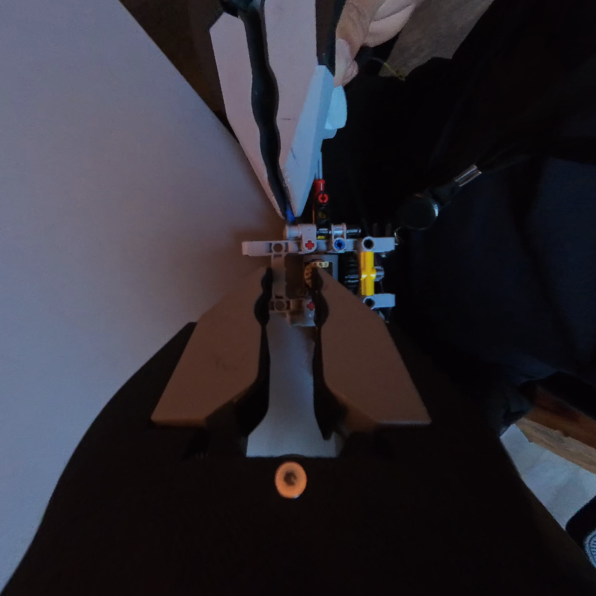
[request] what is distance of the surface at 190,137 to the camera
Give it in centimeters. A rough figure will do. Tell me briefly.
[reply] The z-distance from the camera to the surface at 190,137 is 16 cm.
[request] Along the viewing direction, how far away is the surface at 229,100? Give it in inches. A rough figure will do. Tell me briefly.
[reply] The surface at 229,100 has a depth from the camera of 5 in.
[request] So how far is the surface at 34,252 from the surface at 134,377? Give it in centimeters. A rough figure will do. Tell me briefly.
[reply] The distance from the surface at 34,252 to the surface at 134,377 is 13 cm.
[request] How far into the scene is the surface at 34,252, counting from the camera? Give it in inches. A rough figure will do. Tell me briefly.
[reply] Looking through the camera, the surface at 34,252 is about 6 in away.
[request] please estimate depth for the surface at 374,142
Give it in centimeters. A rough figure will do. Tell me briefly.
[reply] In camera coordinates, the surface at 374,142 has a depth of 28 cm.
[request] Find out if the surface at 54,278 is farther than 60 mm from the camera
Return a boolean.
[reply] true
